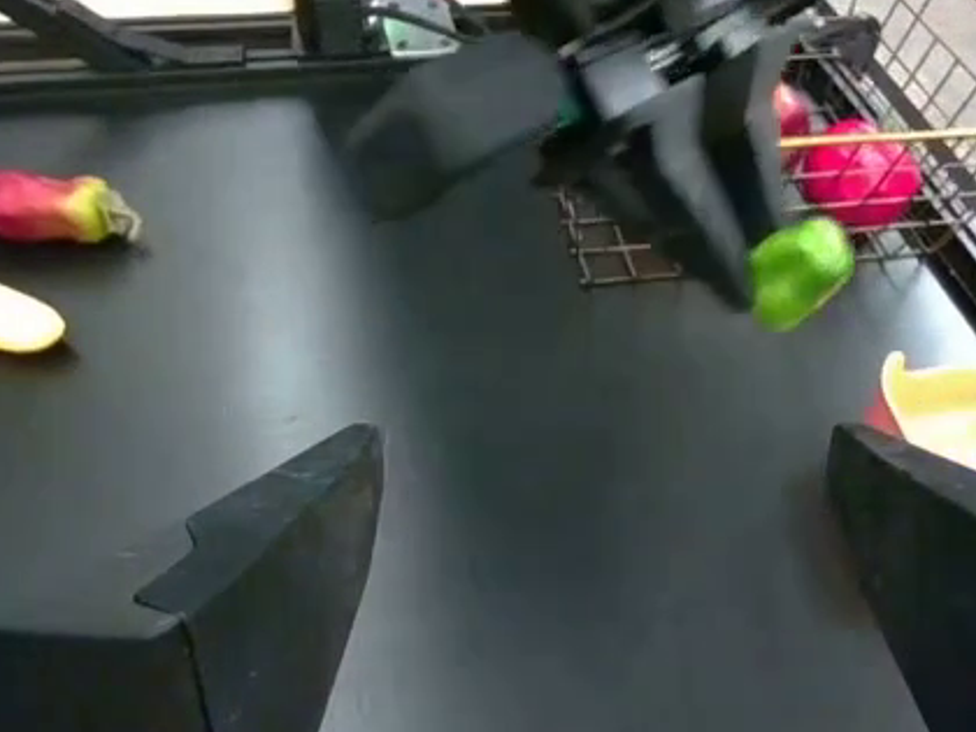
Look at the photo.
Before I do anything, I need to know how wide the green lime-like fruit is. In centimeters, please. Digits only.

3.6

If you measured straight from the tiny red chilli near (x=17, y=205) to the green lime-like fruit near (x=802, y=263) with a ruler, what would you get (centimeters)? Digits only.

40.0

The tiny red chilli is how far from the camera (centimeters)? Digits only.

39.6

